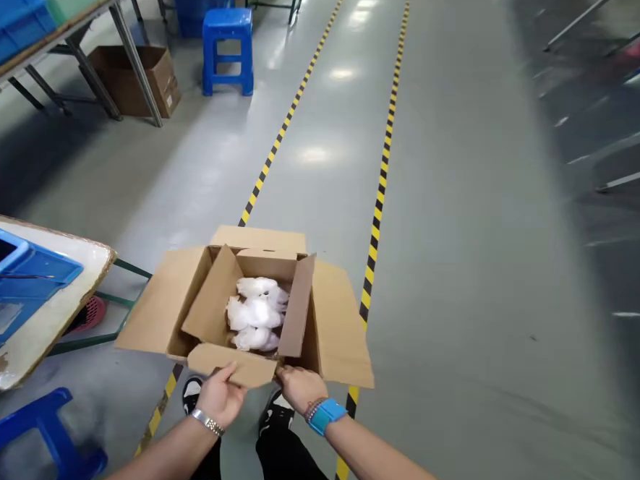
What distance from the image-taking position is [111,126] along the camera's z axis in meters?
1.220

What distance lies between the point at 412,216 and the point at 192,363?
4.986 feet

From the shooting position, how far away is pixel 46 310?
0.988 ft

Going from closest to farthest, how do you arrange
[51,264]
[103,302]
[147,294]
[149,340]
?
[51,264] < [149,340] < [147,294] < [103,302]

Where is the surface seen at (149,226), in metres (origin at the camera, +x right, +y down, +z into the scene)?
(-0.885, -0.101, 1.009)

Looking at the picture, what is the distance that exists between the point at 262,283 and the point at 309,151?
1.274 metres

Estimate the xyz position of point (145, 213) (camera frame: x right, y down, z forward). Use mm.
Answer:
(-945, -206, 1046)

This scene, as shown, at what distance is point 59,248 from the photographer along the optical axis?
0.358m

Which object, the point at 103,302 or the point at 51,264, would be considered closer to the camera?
the point at 51,264

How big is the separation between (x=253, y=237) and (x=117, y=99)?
179.4cm

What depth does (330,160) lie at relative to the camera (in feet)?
5.127

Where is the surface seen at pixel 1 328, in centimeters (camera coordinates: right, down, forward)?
(-57.8, 22.6, 23.2)

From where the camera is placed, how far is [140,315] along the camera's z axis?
47.1 cm

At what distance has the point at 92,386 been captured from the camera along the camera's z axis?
0.650 meters

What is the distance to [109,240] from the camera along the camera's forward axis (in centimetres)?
89.8

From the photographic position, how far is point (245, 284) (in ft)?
2.143

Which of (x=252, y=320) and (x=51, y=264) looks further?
(x=252, y=320)

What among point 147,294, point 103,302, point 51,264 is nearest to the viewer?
point 51,264

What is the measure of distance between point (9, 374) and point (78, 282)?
0.812 ft

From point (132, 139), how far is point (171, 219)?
3.028ft

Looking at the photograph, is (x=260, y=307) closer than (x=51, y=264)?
No

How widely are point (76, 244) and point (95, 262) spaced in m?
0.090

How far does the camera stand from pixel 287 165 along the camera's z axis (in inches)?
57.21
